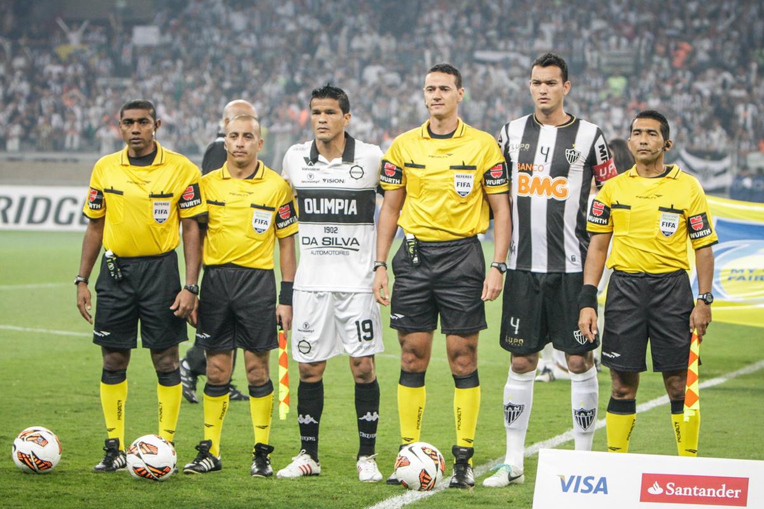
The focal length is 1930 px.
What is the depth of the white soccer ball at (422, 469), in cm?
1064.8
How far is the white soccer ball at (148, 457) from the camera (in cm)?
1089.8
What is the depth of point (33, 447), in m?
11.125
